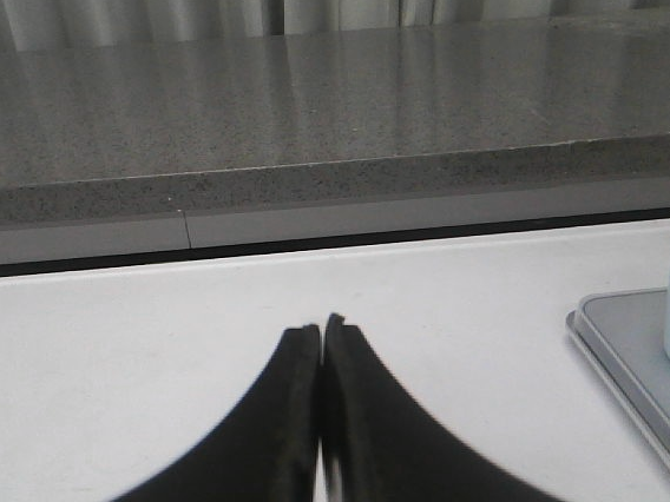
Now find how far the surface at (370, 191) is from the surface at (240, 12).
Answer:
Approximately 67.8 cm
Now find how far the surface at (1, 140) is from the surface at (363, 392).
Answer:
Approximately 66.6 cm
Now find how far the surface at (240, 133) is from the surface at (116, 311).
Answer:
Approximately 22.7 cm
